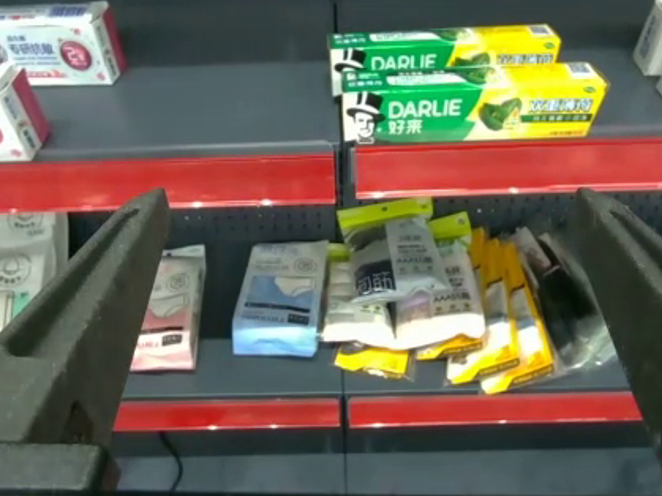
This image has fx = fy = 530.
Edge to edge, how wide is the pack seen at (x=277, y=313)? About 11.9 centimetres.
Let me check the distance from the pack seen at (x=277, y=313) to the toothpaste box seen at (x=56, y=40). About 44.1 centimetres.
Which of the pack seen at (x=277, y=313) and the toothpaste box seen at (x=56, y=40) is the camera farther from? The pack.
